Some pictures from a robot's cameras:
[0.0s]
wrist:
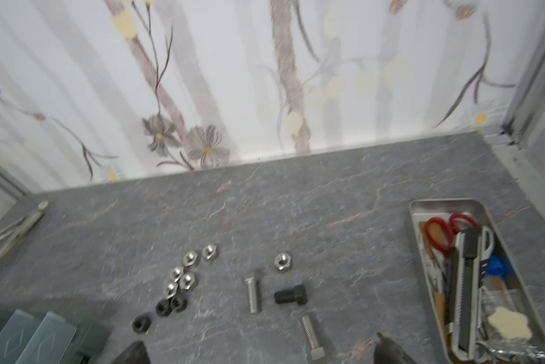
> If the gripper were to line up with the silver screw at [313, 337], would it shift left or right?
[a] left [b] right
[b] right
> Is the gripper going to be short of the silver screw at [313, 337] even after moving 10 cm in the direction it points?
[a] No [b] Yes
[b] Yes
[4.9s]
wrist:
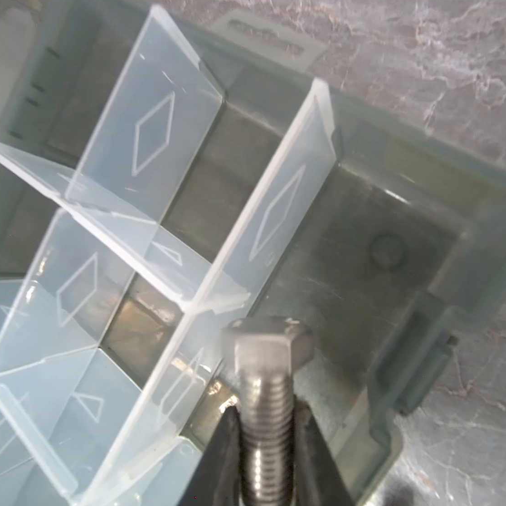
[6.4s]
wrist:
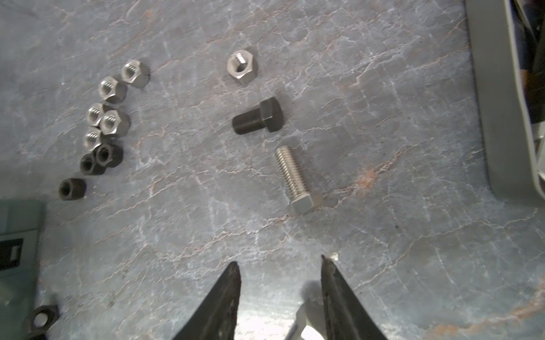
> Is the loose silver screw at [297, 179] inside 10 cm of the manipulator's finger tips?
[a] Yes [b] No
[a] Yes
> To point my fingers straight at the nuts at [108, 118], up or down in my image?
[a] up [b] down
[a] up
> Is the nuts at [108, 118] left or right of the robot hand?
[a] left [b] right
[a] left
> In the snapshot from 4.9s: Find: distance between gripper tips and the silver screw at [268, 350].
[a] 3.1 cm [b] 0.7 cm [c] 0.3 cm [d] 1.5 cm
[a] 3.1 cm
